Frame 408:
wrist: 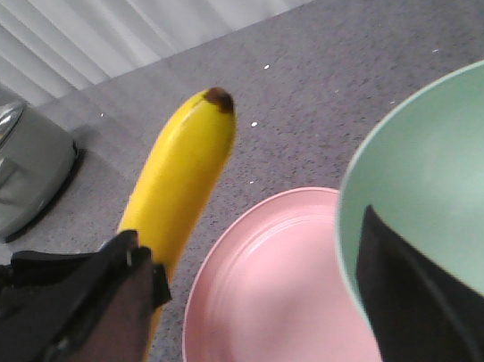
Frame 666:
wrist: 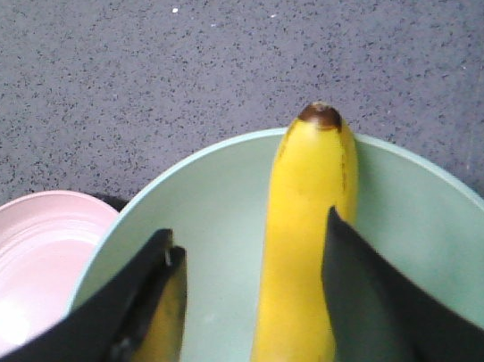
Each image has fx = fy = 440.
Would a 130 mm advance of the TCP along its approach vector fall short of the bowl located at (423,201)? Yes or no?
no
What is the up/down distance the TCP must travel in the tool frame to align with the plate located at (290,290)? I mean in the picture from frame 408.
down 177 mm
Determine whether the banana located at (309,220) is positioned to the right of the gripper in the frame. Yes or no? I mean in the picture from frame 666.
yes
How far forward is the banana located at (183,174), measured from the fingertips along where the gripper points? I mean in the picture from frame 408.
111 mm
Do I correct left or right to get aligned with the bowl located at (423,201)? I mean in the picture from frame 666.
right
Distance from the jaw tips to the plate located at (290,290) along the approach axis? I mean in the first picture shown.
202 mm
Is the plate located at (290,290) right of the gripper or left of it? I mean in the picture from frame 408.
right
